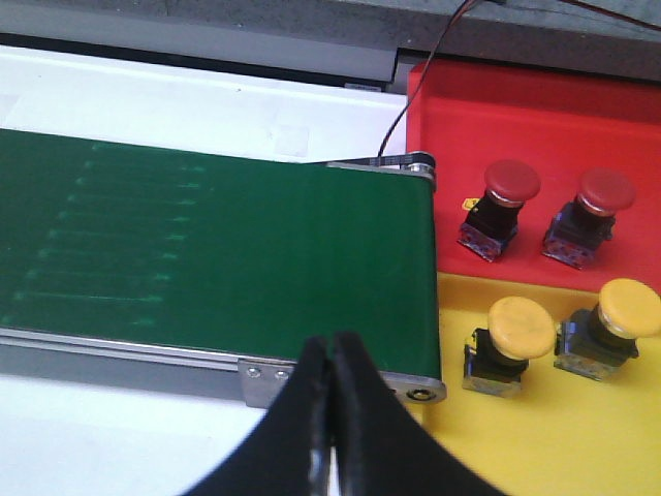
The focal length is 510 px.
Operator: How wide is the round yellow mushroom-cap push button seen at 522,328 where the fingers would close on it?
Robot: Width-wise, the round yellow mushroom-cap push button seen at 522,328 comes in at 0.037 m.
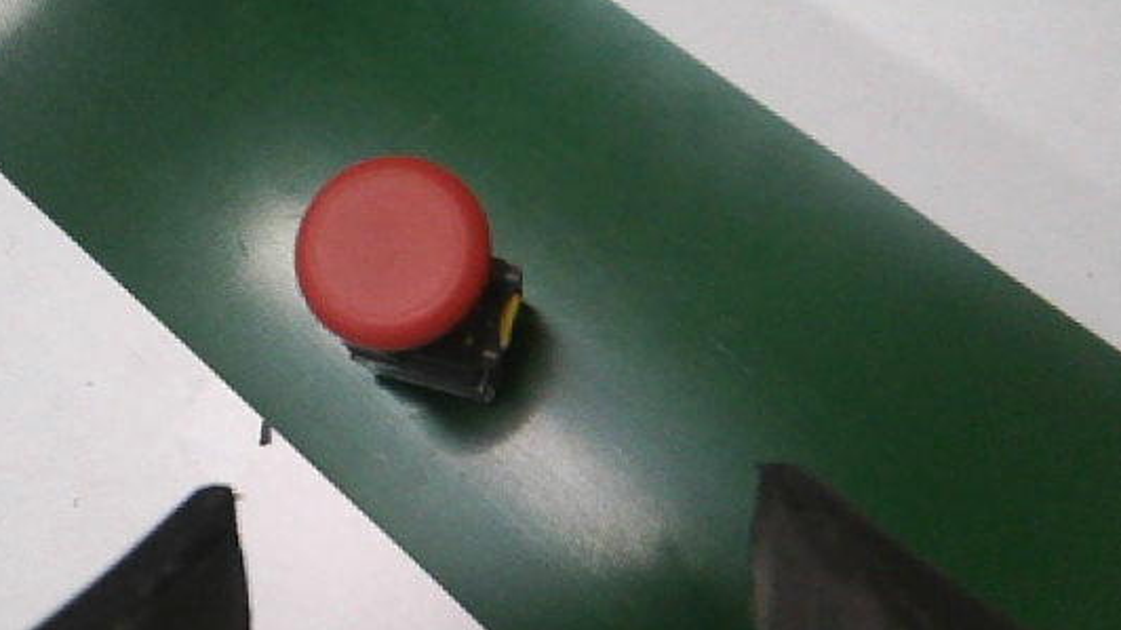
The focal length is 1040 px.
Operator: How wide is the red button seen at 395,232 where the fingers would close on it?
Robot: Width-wise, the red button seen at 395,232 comes in at 0.037 m.
